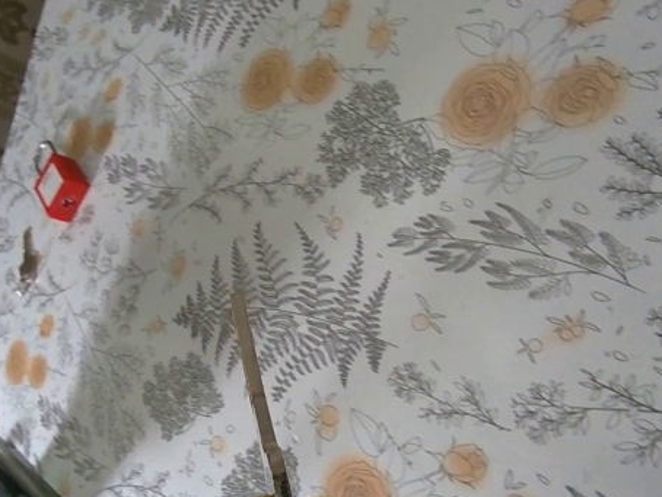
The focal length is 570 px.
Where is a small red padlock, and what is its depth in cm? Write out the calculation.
Position in the image: (57, 185)
Opposite edges: (41, 201), (72, 160)
Span in pixels = √((72 - 41)² + (201 - 160)²) = 51 px
Physical span ≈ 4.4 cm
Depth = focal length · physical span / span in pixels = 570 · 4.4 / 51 = 49.2 cm
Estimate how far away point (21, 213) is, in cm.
53.7
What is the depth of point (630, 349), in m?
0.209
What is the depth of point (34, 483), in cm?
45.7
